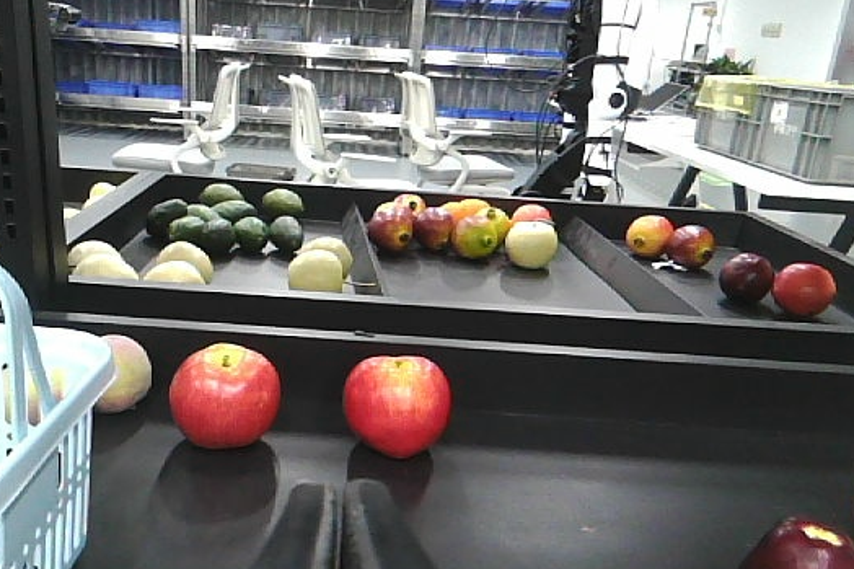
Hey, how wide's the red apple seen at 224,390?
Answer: ~9.7 centimetres.
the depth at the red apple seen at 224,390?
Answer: ~68.9 centimetres.
